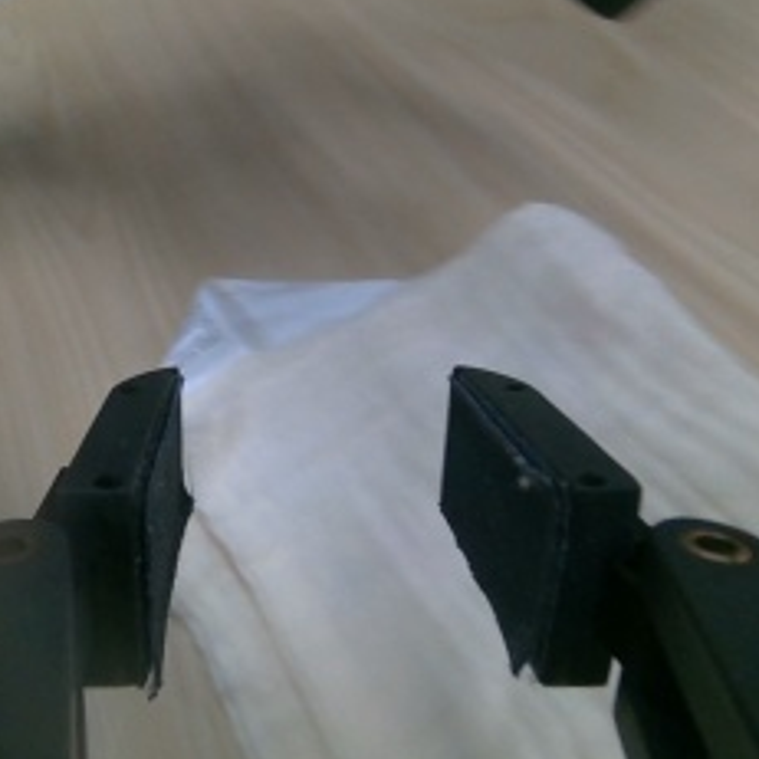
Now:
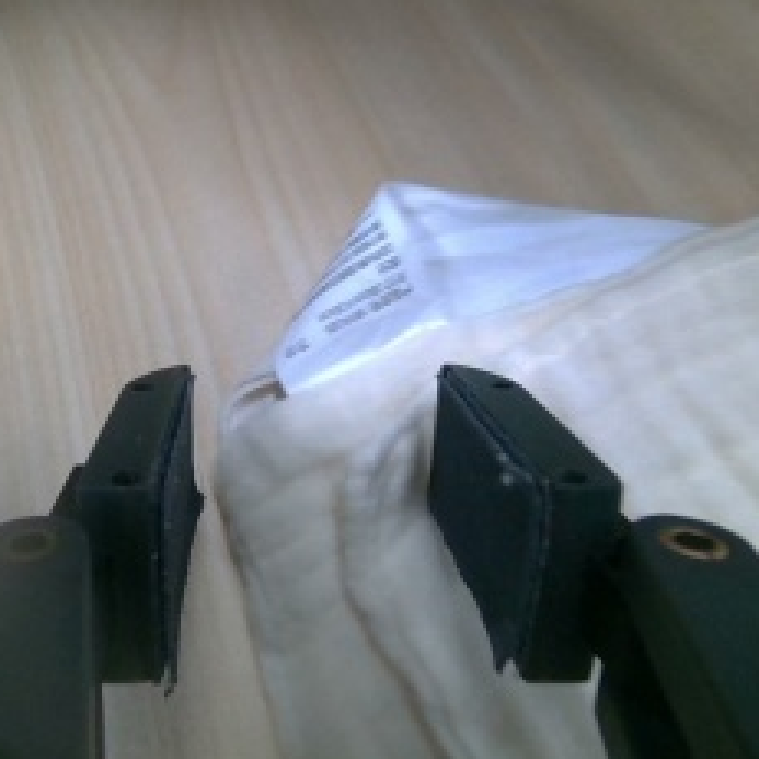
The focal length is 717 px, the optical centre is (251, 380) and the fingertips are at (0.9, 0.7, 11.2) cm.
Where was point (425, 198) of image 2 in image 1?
[236, 285]
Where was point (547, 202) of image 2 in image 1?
[315, 278]
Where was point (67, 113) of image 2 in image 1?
[23, 259]
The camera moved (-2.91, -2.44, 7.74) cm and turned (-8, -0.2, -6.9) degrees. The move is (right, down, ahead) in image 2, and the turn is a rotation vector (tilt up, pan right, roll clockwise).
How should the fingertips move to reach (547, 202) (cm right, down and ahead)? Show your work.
Same point in image 1: (315, 278)
Lens distortion: small
Without the rotation = (315, 278) rotated by (8, 0.2, 6.9) degrees = (338, 182)
Shift in x = 338 - 547 = -209 px
Pixels from centre = 338 - 251 = 87 px
Depth = (focal length * move right - pixels from centre * move ahead) / shift = (717 * (-2.91) - 87 * 7.74) / (-209) = (-2086.47 - 673.38) / (-209) = -2759.85 / (-209) = 13.2 cm
Right of the camera = (x - centre x) * depth / focal length = (547 - 251) * 13.2 / 717 = 5.4 cm
Down from the camera = (y - centre y) * depth / focal length = (202 - 380) * 13.2 / 717 = -3.3 cm
Offset = (right, down, depth) - fingertips = (5.4, -3.3, 13.2) - (0.9, 0.7, 11.2) = (4.5, -4.0, 2.0) cm
Between the fingers? no
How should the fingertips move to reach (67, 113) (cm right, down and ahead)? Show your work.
Same point in image 1: (23, 259)
Lens distortion: small
Without the rotation = (23, 259) rotated by (8, 0.2, 6.9) degrees = (40, 125)
Shift in x = 40 - 67 = -27 px
Pixels from centre = 40 - 251 = -211 px
Depth = (focal length * move right - pixels from centre * move ahead) / shift = (717 * (-2.91) - (-211) * 7.74) / (-27) = (-2086.47 - (-1633.14)) / (-27) = -453.33 / (-27) = 16.8 cm
Right of the camera = (x - centre x) * depth / focal length = (67 - 251) * 16.8 / 717 = -4.3 cm
Down from the camera = (y - centre y) * depth / focal length = (113 - 380) * 16.8 / 717 = -6.3 cm
Offset = (right, down, depth) - fingertips = (-4.3, -6.3, 16.8) - (0.9, 0.7, 11.2) = (-5.2, -7.0, 5.6) cm
Between the fingers? no
